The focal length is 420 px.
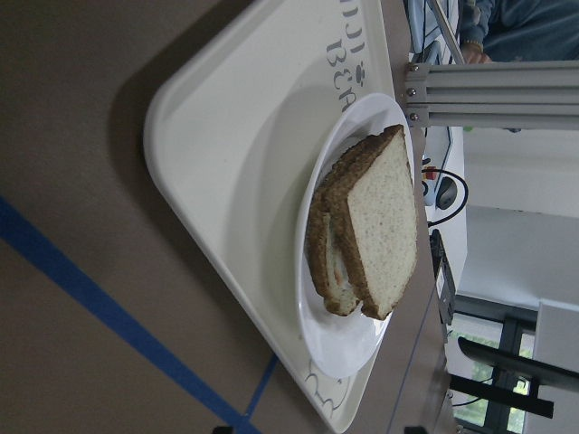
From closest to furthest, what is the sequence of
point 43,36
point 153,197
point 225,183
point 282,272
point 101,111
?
point 43,36 → point 101,111 → point 153,197 → point 225,183 → point 282,272

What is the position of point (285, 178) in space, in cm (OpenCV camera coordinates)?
(-0.3, -2.7, 28.1)

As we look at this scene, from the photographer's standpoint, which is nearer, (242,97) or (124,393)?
(124,393)

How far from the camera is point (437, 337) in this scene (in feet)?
2.69

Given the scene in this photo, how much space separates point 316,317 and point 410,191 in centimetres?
12.7

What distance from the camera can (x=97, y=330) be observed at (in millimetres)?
177

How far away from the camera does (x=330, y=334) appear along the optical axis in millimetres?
348

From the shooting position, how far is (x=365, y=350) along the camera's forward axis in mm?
379

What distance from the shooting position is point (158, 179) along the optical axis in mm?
184

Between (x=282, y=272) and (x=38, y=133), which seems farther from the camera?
(x=282, y=272)

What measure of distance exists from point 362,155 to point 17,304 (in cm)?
22.3

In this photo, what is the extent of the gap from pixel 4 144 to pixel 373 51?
1.024ft

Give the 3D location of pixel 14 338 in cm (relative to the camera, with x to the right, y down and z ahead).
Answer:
(-9.8, 4.2, 14.9)

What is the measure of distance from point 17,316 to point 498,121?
44.4 cm

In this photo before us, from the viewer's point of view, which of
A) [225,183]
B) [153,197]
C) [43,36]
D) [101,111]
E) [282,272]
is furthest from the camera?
[282,272]

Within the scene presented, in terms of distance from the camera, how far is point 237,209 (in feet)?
0.80

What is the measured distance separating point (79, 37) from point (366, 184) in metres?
0.19

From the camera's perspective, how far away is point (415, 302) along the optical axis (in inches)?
25.11

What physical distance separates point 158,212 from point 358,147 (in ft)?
0.56

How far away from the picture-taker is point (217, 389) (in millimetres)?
252

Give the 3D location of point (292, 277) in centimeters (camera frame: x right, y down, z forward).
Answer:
(0.2, 4.2, 30.7)

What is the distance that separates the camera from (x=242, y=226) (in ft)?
0.81

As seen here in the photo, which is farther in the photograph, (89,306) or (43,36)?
(89,306)
